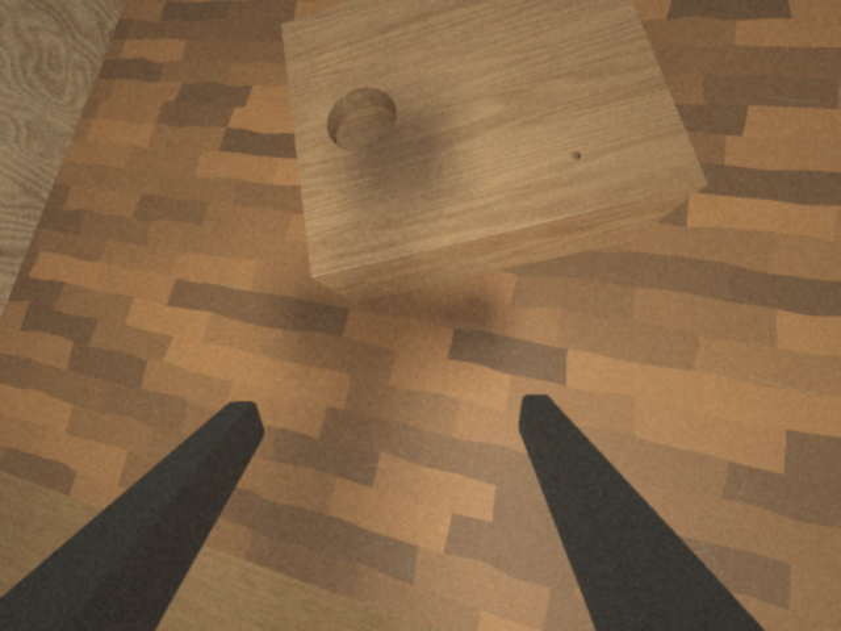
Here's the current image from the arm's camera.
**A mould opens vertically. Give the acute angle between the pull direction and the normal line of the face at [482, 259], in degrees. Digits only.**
90

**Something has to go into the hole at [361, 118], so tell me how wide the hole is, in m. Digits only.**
0.040

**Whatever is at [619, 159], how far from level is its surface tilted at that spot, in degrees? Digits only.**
0

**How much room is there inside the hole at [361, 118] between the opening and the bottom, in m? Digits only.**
0.012

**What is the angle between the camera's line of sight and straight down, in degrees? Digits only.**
13

